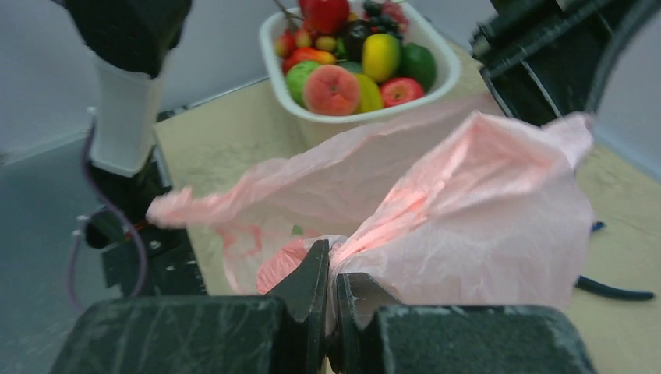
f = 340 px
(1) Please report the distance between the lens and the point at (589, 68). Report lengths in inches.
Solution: Approx. 7.2 inches.
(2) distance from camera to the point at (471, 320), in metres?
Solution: Approx. 0.032 metres.
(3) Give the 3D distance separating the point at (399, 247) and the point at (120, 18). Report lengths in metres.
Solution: Approx. 0.284 metres.
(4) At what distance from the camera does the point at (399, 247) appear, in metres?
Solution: Approx. 0.115 metres.
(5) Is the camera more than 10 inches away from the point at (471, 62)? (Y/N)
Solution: Y.
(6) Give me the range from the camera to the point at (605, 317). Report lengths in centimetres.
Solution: Approx. 43.1 centimetres.
